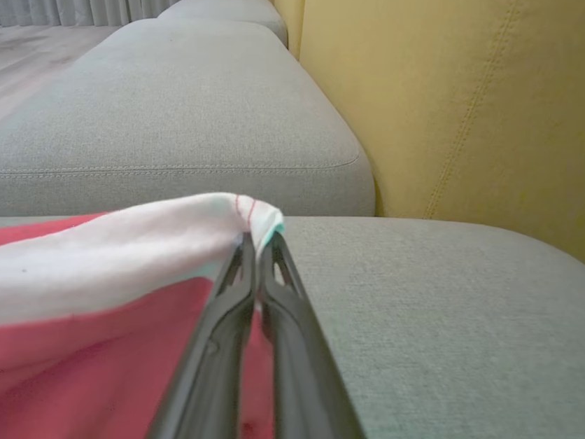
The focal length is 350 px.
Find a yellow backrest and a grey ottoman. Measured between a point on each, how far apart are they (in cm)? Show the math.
Yellow backrest: pixel (500, 47), depth ≈ 31.0 cm
Grey ottoman: pixel (186, 112), depth ≈ 48.9 cm
Difference across the image ≈ 32.3 cm
Depth difference = 48.9 - 31.0 = 17.9 cm
Distance = sqrt(difference across the image^2 + depth difference^2) = sqrt(32.3^2 + 17.9^2) = 36.9 cm
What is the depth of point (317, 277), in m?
0.227
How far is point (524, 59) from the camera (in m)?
0.305
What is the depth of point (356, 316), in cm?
20.1
